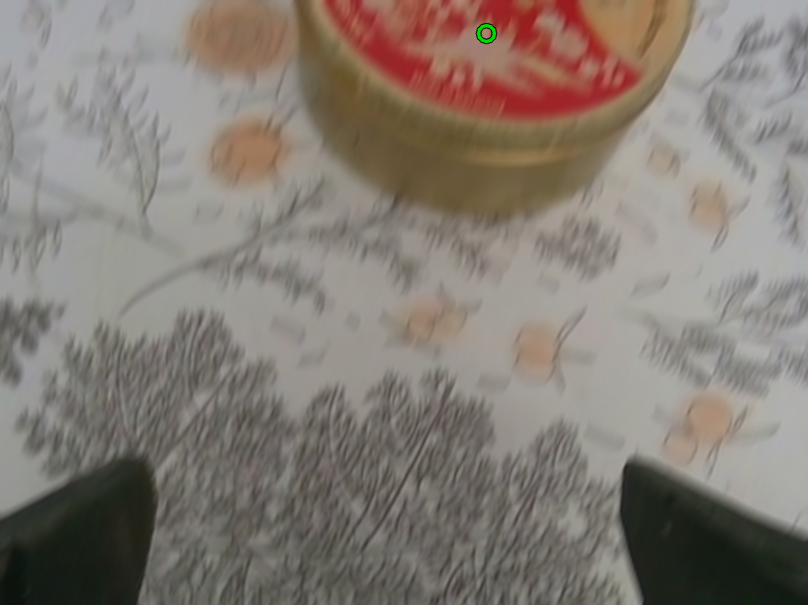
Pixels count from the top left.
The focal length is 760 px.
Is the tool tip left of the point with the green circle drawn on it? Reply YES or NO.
YES.
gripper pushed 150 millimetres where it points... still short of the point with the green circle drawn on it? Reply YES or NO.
NO.
